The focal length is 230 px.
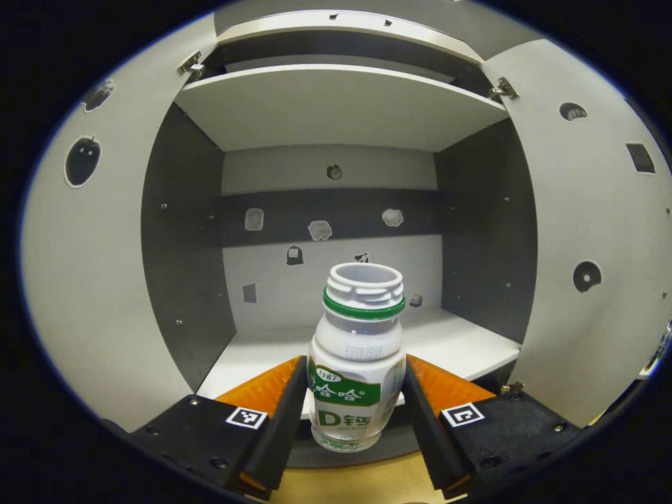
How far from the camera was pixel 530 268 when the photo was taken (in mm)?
239

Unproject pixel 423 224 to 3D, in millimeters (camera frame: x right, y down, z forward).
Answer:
(200, -73, 484)

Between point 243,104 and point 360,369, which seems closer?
point 360,369

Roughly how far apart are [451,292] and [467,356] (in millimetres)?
219

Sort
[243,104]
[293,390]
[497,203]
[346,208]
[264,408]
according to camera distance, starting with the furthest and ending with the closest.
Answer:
[346,208] → [497,203] → [243,104] → [293,390] → [264,408]

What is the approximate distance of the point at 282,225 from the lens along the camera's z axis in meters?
0.437

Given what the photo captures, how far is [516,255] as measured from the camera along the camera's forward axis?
0.271 metres

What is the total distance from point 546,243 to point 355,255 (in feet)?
1.182

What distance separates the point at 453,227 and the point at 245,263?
0.453 m

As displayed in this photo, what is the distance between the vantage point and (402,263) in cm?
48.5

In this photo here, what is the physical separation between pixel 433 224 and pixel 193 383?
579 millimetres

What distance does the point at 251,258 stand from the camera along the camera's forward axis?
433 millimetres

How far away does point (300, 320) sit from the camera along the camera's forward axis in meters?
0.463

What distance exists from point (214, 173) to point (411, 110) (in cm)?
38.1

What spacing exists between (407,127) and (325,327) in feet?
1.390

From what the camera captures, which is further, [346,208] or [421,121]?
[346,208]

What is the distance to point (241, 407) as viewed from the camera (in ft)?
0.224

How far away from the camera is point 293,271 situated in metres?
0.450

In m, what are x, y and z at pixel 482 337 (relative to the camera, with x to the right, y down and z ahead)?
(0.268, 0.180, 0.321)

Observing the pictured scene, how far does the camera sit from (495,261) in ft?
1.058

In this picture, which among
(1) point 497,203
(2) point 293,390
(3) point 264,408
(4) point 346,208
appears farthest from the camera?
(4) point 346,208

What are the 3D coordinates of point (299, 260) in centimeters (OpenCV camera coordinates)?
(-7.5, 1.8, 45.0)

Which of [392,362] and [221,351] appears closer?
[392,362]
